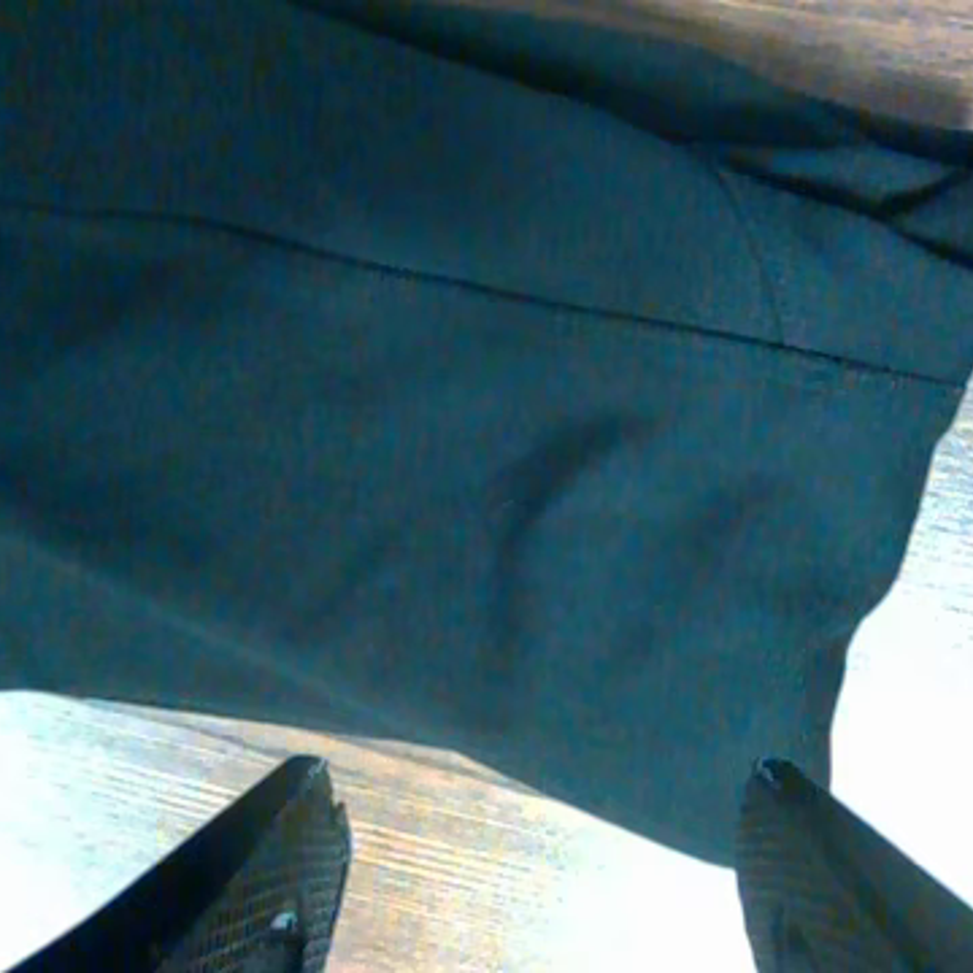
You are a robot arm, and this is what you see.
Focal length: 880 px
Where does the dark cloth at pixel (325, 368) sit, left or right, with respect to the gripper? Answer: left
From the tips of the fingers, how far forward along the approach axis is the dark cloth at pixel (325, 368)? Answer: about 102 millimetres
